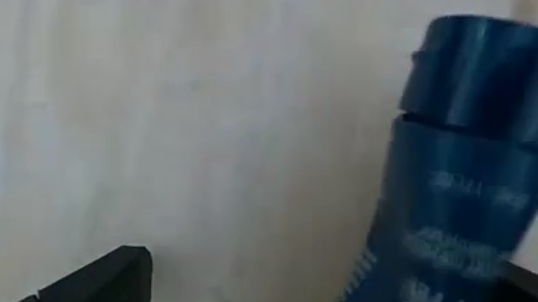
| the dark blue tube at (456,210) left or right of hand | Right |
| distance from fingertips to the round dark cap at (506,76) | 6.1 centimetres |
